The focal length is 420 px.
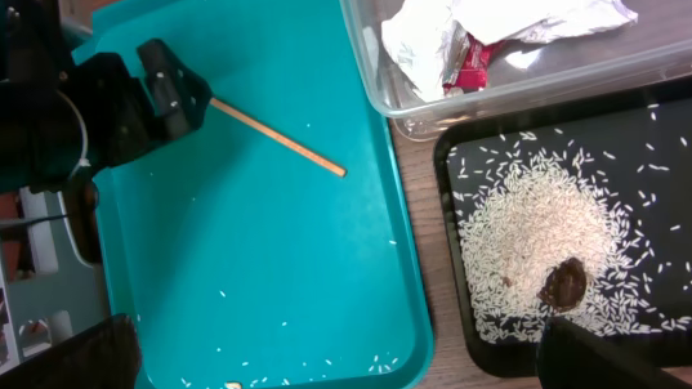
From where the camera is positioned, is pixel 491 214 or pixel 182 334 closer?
pixel 491 214

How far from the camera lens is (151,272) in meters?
0.415

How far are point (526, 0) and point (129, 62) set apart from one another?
376 mm

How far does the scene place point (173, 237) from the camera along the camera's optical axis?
1.343 feet

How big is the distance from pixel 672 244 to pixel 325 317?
0.900 feet

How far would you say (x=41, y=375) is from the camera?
0.215 ft

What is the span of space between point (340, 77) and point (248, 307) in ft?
0.745

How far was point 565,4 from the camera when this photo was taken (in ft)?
0.979

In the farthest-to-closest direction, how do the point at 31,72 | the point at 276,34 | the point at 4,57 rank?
the point at 276,34
the point at 31,72
the point at 4,57

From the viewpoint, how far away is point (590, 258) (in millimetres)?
321

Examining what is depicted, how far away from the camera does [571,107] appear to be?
1.064ft

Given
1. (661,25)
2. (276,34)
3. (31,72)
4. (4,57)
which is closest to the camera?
(4,57)

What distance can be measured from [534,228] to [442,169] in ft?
0.277

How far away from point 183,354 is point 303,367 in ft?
0.404

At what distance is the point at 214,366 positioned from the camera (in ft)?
1.304

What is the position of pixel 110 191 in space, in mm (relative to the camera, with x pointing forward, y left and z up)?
(423, 243, 3)

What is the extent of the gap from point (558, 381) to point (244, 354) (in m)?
0.350

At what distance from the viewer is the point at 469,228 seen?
34.3cm

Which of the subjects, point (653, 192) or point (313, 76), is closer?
point (653, 192)

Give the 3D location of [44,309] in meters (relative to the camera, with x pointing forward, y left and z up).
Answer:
(0.356, 0.262, -0.100)

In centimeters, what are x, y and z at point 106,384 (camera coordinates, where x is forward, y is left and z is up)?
(8.3, 4.8, -3.8)

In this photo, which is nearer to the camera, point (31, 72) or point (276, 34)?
point (31, 72)

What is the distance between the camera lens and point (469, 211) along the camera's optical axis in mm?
344
